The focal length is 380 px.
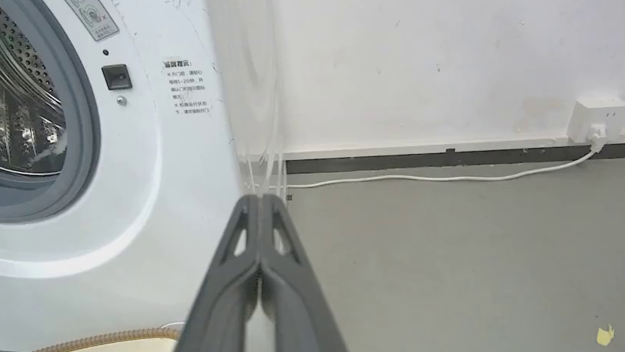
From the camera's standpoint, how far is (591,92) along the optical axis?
2.959 ft

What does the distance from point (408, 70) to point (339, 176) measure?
29.6 centimetres

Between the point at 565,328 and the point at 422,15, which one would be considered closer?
the point at 565,328

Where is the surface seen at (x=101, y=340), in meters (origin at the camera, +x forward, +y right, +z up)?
(0.456, -0.280, -0.220)

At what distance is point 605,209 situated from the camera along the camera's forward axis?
0.859 metres

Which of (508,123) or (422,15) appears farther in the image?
(508,123)

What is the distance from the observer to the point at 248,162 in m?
0.396

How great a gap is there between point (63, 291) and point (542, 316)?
0.738 meters

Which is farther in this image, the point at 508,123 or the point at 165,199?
the point at 508,123

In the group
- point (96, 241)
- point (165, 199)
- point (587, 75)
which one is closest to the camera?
point (165, 199)

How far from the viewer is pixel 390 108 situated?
2.949 ft

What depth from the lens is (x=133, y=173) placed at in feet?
1.215

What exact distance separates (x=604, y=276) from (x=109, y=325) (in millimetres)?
830

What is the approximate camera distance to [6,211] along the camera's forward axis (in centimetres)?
40.1

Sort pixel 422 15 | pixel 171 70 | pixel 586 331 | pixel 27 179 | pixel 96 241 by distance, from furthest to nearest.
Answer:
pixel 422 15 → pixel 586 331 → pixel 27 179 → pixel 96 241 → pixel 171 70

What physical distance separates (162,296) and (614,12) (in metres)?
0.977

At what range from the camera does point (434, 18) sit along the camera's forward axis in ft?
2.612

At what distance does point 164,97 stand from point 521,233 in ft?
2.486

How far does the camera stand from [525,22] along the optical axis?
2.666 ft

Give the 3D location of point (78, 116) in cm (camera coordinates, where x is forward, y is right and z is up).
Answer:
(32.9, -22.4, 5.8)

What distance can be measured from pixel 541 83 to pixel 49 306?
1.024m

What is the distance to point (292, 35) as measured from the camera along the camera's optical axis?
2.617 ft

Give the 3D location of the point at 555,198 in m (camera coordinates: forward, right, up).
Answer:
(0.892, 0.517, -0.048)
